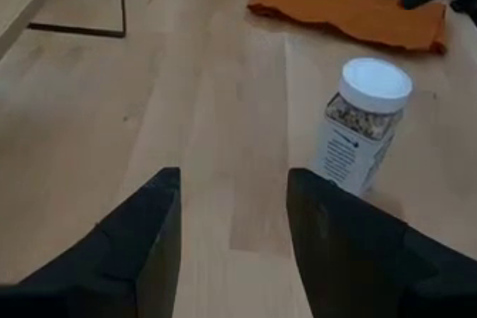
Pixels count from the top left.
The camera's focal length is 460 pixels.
The lateral shift required before the jaws line up with the jar at pixel [360, 124] is 4 inches right.
Looking down the gripper's axis, the fingertips are behind the jar at pixel [360, 124] by 7 inches.
